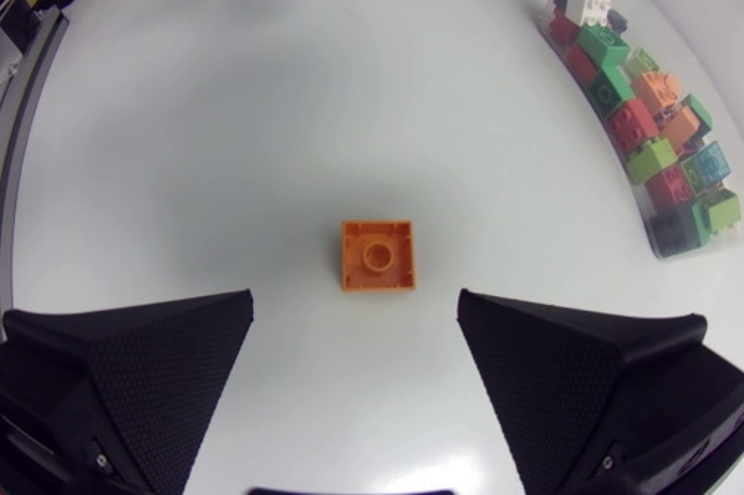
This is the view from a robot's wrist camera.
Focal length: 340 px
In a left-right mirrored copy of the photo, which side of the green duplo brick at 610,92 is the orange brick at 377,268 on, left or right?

right

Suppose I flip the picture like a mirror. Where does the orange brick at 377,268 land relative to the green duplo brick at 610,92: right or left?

right

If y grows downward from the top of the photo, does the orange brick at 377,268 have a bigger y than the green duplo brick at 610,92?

yes

